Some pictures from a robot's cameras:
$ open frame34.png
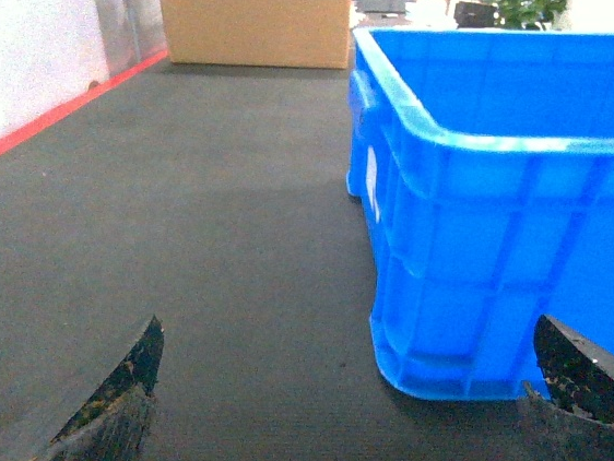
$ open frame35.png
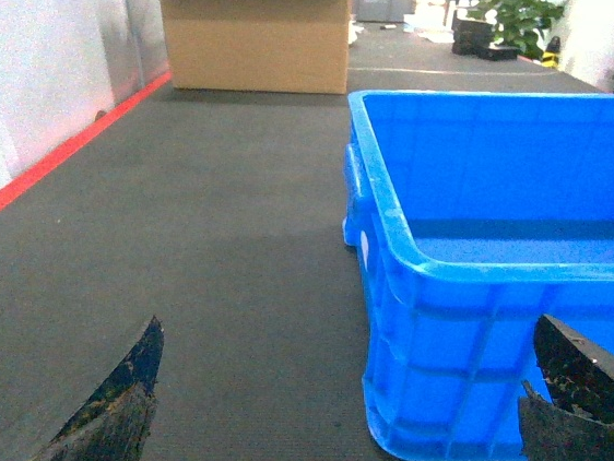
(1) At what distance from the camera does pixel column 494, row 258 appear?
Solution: 49.6 cm
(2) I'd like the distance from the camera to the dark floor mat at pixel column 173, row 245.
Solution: 53.5 cm
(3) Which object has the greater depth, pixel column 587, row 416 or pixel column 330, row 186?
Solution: Pixel column 330, row 186
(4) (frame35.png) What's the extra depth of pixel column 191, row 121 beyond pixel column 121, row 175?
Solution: 23.4 cm
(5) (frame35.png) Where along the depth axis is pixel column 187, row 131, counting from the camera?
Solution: 89.8 cm
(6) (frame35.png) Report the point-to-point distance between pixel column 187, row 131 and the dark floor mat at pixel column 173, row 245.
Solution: 43.0 cm
